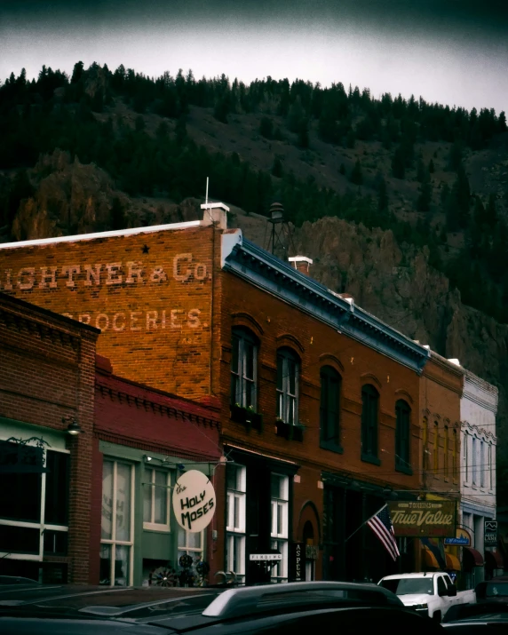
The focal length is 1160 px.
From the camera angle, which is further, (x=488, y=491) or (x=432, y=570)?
(x=488, y=491)

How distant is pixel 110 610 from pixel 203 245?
2547cm

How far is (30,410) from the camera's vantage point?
2130 centimetres

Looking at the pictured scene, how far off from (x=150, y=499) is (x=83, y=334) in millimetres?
4676

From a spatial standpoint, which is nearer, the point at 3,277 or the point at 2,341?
the point at 2,341

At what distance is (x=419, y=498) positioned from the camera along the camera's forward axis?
41250 millimetres

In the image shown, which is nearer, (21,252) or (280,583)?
(280,583)

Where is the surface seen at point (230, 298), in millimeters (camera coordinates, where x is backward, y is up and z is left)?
(-29016, 468, 591)

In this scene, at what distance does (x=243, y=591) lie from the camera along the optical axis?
366cm

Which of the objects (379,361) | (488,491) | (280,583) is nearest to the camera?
(280,583)

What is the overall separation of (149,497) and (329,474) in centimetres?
996

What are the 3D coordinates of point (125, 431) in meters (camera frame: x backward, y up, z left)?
(-24.25, -2.38, 2.69)

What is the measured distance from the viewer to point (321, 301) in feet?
112

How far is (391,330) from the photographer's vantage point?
128ft

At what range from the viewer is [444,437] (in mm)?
44719

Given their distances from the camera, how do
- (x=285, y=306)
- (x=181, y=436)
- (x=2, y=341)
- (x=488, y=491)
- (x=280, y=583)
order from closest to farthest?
(x=280, y=583) < (x=2, y=341) < (x=181, y=436) < (x=285, y=306) < (x=488, y=491)

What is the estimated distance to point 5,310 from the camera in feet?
68.1

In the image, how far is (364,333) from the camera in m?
37.6

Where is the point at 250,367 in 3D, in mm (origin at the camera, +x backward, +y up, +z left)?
(-30469, -1311, 82)

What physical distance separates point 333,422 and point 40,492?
49.3ft

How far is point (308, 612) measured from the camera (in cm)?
392

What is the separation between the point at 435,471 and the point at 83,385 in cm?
2320

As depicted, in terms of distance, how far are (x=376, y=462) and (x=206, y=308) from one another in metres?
11.9
